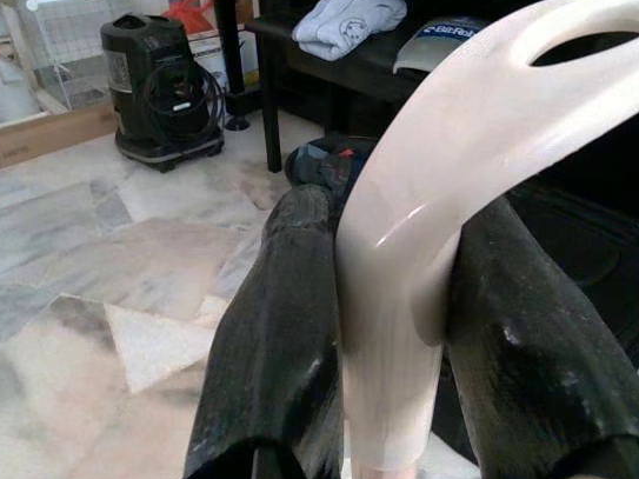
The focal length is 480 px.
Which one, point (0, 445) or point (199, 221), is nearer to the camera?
point (0, 445)

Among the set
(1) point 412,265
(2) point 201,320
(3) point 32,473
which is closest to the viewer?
(1) point 412,265

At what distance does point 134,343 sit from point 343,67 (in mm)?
712

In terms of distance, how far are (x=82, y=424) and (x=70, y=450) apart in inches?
1.73

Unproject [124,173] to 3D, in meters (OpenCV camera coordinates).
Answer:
(-0.595, -0.202, 1.465)

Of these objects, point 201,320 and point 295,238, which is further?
point 201,320

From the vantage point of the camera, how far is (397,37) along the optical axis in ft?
3.29

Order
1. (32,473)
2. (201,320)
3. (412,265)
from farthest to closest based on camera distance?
(201,320), (32,473), (412,265)

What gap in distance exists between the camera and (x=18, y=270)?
1138 mm

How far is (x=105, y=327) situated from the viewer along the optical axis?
998 mm

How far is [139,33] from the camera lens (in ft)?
4.26

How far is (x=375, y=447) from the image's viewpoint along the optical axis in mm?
106

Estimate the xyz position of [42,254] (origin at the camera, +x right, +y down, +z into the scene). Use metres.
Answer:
(-0.668, 0.036, 1.177)

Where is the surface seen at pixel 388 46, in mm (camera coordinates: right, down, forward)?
(144, -402, 970)

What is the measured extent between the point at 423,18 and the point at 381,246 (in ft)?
3.70

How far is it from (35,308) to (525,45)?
1.18 m

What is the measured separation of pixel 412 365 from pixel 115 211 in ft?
4.46

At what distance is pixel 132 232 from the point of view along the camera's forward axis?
1240 mm

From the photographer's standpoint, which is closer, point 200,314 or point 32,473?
point 32,473

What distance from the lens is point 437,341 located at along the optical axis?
8.2cm

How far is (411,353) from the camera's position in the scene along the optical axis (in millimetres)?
82

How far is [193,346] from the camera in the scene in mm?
957
